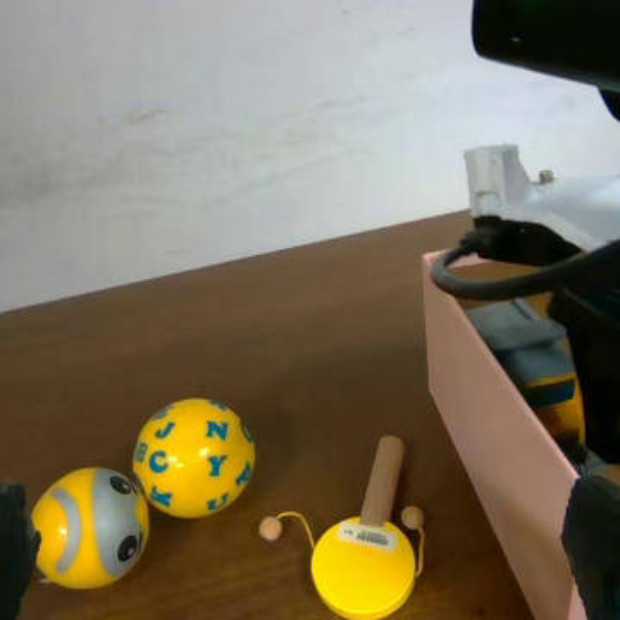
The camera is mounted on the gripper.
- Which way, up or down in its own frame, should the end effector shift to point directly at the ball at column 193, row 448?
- down
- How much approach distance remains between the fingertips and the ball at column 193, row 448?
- approx. 15.1 cm
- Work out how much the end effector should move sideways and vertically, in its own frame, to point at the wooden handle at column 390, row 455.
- 4.8 cm to the right / 13.8 cm down
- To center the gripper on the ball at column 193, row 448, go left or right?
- left
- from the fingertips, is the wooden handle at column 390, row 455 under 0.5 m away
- yes
